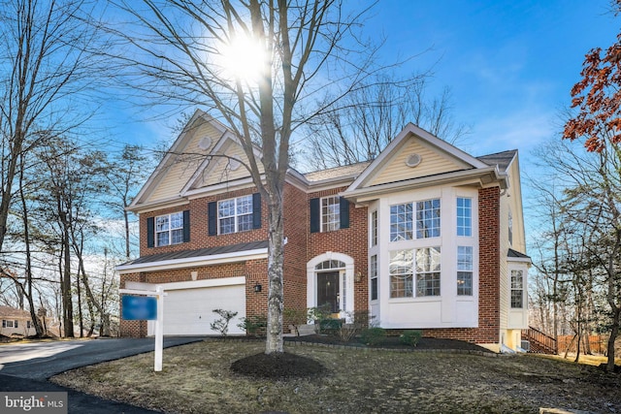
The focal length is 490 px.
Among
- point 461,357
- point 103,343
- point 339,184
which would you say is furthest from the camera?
point 339,184

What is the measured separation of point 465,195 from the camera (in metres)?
14.3

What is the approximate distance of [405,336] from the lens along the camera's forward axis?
12523 millimetres

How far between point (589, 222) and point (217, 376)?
41.4 feet

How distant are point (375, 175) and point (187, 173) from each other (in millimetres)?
8405

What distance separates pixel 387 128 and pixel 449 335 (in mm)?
18469

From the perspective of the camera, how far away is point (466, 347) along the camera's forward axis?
12.8m

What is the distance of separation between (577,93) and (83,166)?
72.2 ft

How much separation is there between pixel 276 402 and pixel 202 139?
1382 cm

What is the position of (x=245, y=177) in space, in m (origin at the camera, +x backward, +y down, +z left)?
(-17.34, -1.03, 2.33)

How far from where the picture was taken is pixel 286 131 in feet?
34.9

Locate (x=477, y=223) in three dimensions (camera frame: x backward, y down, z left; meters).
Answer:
(-14.22, 0.48, -4.88)

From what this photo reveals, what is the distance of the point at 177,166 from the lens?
66.8 feet

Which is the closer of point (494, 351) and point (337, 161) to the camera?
point (494, 351)

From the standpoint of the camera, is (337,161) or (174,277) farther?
(337,161)

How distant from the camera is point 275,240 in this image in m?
10.2

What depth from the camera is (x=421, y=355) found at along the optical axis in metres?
11.7

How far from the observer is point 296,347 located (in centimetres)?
1200

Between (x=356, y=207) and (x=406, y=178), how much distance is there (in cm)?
231

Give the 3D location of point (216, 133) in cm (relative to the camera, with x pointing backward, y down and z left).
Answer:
(-1927, -291, 370)

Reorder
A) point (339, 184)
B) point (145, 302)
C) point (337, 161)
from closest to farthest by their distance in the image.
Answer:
point (145, 302)
point (339, 184)
point (337, 161)

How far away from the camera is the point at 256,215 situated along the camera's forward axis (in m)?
17.2

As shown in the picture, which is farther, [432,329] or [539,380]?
[432,329]
